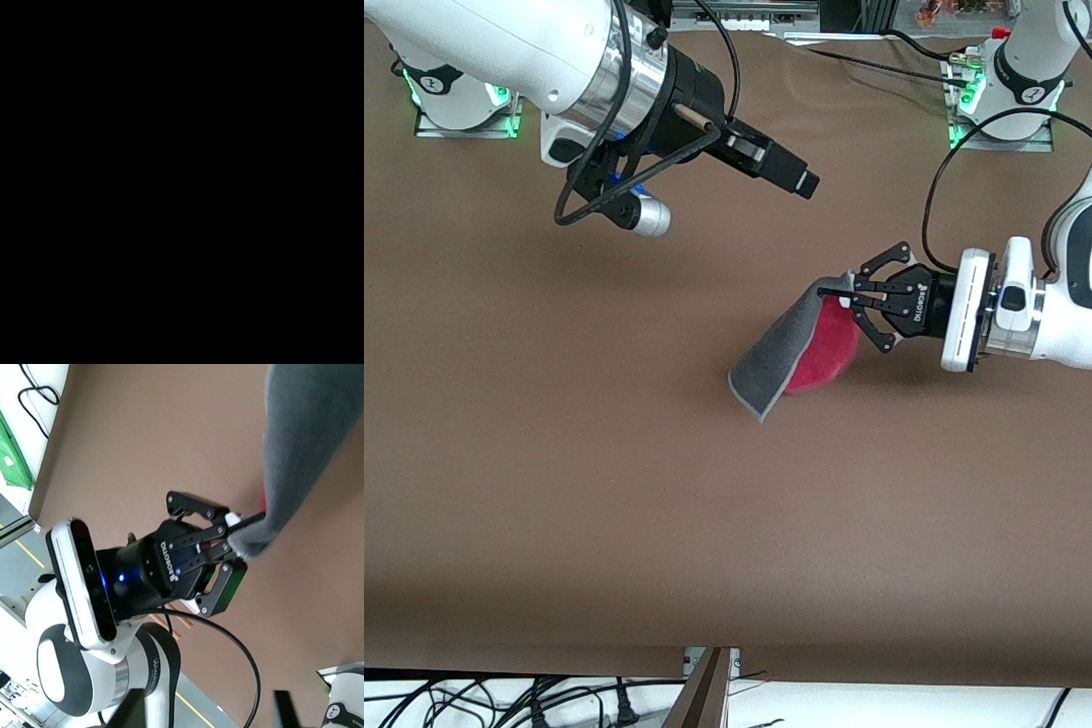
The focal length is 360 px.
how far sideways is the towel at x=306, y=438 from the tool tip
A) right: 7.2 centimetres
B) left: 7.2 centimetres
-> A) right: 7.2 centimetres
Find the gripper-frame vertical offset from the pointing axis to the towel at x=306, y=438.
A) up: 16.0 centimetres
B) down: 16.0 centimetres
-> A) up: 16.0 centimetres
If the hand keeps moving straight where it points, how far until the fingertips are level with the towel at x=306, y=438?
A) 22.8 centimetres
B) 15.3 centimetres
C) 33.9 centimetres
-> B) 15.3 centimetres
